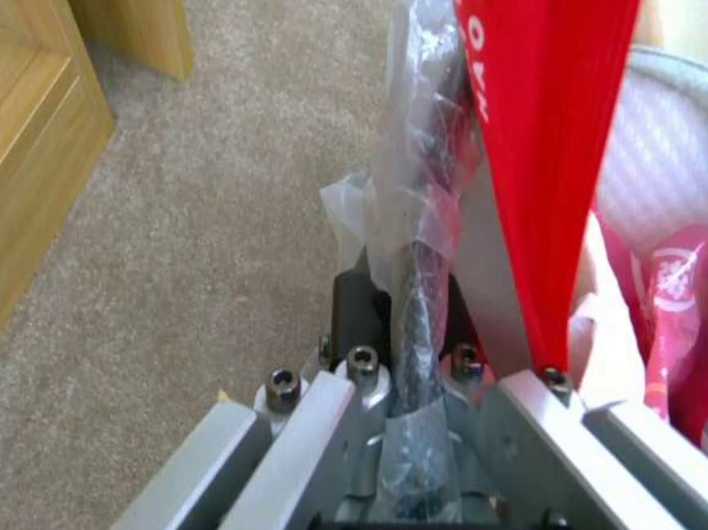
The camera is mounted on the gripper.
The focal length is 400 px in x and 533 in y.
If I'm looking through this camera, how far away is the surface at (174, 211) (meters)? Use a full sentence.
The camera is separated from the surface at (174, 211) by 0.419 m.
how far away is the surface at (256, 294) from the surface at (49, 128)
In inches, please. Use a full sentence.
The distance of the surface at (49, 128) from the surface at (256, 294) is about 8.5 in.
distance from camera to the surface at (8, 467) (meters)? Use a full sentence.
The surface at (8, 467) has a depth from the camera of 0.313 m.
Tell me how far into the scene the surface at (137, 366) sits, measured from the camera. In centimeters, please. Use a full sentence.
The surface at (137, 366) appears at a camera distance of 35.7 cm.
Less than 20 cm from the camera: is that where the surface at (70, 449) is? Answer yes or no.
no
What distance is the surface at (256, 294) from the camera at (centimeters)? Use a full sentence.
Looking through the camera, the surface at (256, 294) is about 40.1 cm away.
